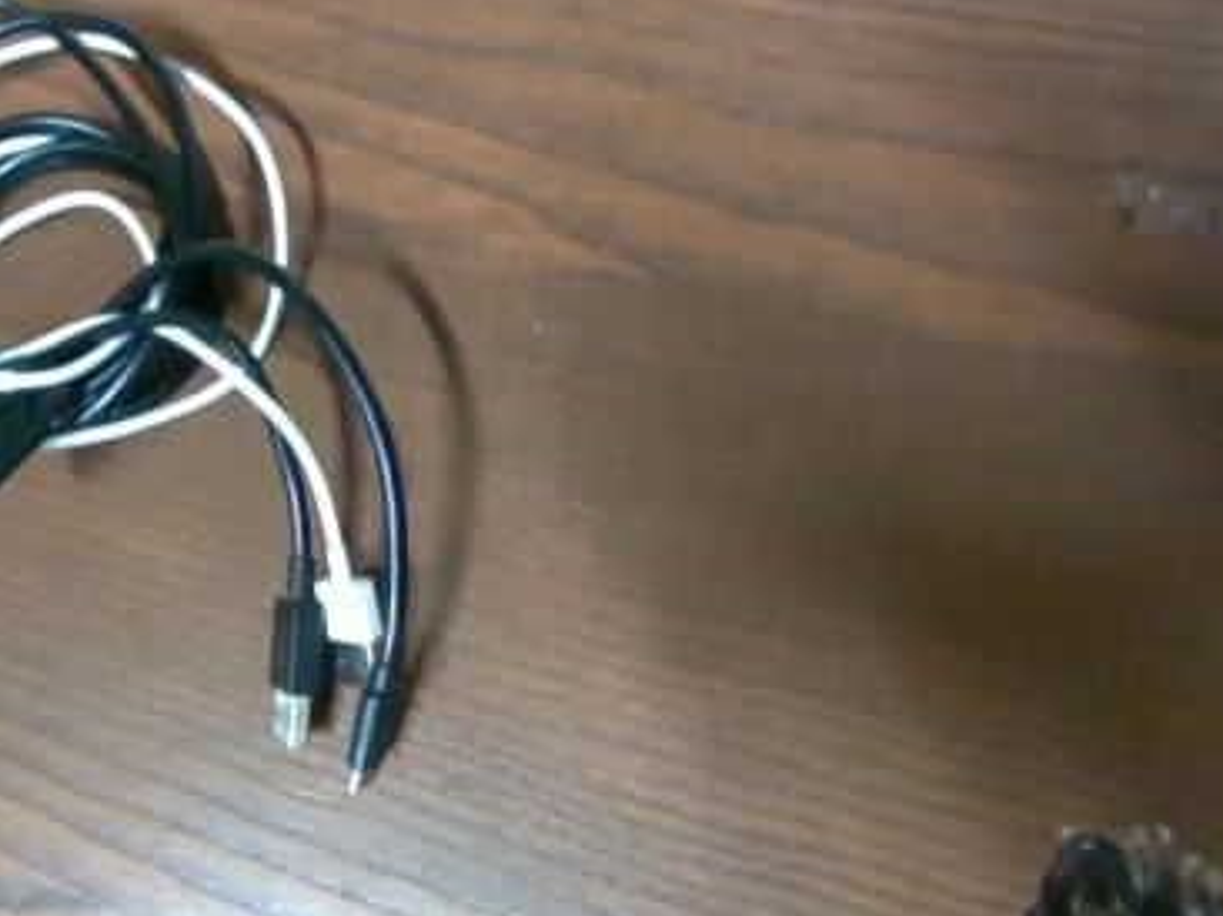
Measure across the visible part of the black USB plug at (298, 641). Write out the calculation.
True size ~ 4.4 cm
Edge pixels: (291, 750), (304, 560)
Size in pixels = sqrt((304 - 291)**2 + (750 - 560)**2) = 190 px
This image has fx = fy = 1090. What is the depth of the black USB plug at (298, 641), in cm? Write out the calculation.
Depth = focal length * true size / size in pixels = 1090 * 4.4 / 190 = 25.2 cm
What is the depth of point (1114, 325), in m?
0.239
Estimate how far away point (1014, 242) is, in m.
0.247
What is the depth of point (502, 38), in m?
0.278
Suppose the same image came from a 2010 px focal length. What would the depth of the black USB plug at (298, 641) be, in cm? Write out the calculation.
Depth = focal length * true size / size in pixels = 2010 * 4.4 / 190 = 46.5 cm
